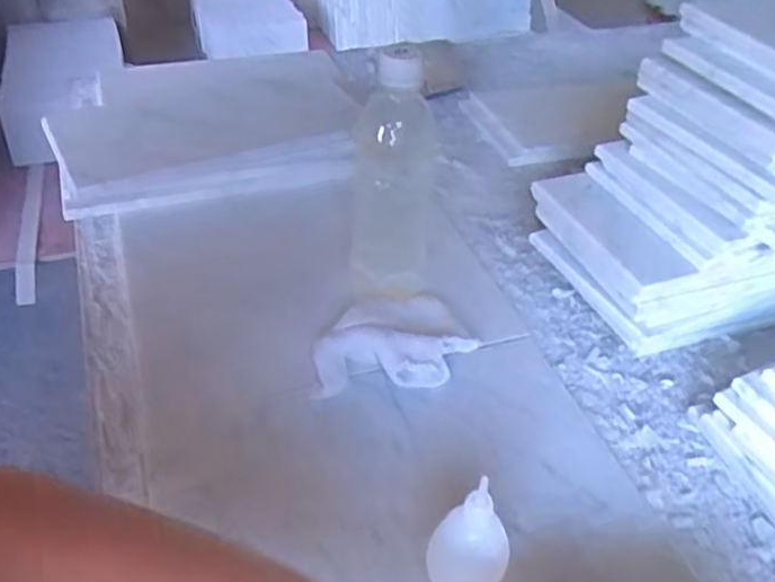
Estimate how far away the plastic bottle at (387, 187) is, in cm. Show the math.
Endpoints: (398, 46), (388, 296)
Physical size ~ 19.3 cm
Apparent size = sqrt((398 - 388)**2 + (296 - 46)**2) = 250 px
Focal length ~ 730 px
Depth = focal length * physical size / apparent size = 730 * 19.3 / 250 = 56.4 cm
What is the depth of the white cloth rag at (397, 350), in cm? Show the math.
Endpoints: (312, 355), (478, 340)
Physical size ~ 12.2 cm
Apparent size = sqrt((478 - 312)**2 + (355 - 340)**2) = 167 px
Depth = focal length * physical size / apparent size = 730 * 12.2 / 167 = 53.3 cm
